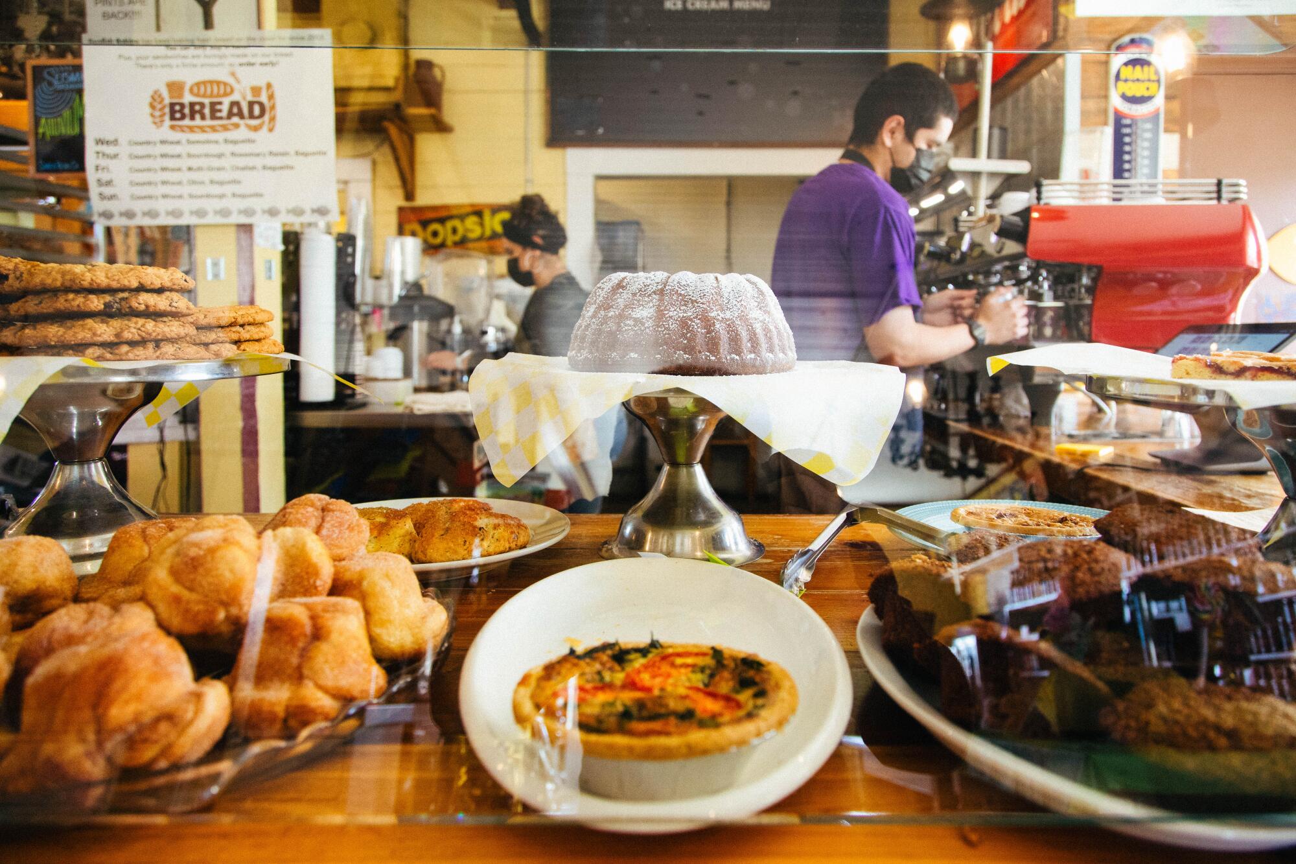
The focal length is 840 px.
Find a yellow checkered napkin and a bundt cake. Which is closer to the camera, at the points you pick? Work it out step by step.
Yellow checkered napkin: at (763, 405), depth ≈ 72.0 cm
Bundt cake: at (682, 326), depth ≈ 80.1 cm
Depths: 72.0 < 80.1
Closer to the camera: yellow checkered napkin
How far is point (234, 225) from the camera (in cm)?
94.9
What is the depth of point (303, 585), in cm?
53.9
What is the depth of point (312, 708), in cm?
47.4
